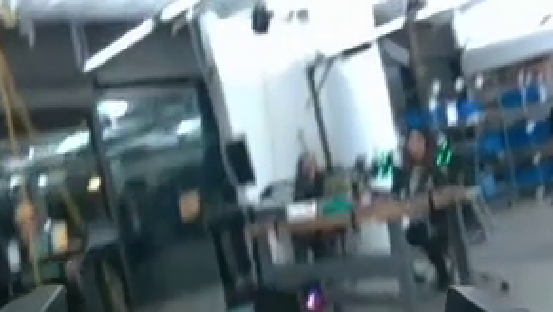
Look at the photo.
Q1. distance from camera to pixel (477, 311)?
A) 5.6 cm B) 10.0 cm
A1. B

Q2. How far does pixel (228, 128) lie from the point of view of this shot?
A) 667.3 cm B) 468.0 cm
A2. B

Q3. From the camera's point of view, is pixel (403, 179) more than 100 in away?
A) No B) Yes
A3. B

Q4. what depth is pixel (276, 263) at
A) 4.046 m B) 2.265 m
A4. A

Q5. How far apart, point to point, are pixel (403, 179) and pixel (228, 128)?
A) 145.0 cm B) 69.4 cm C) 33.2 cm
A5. A

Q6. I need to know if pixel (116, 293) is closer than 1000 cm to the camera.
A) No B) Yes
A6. B

